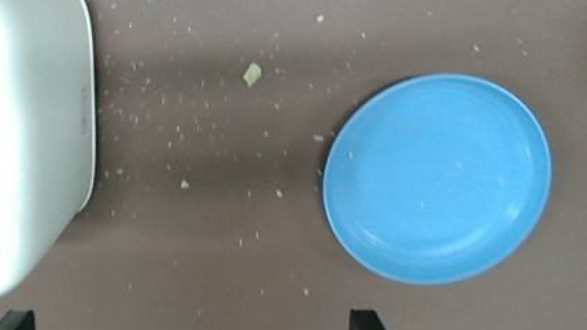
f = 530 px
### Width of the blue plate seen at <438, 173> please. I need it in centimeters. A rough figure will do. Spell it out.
twenty centimetres

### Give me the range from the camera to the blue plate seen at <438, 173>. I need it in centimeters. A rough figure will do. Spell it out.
forty-eight centimetres

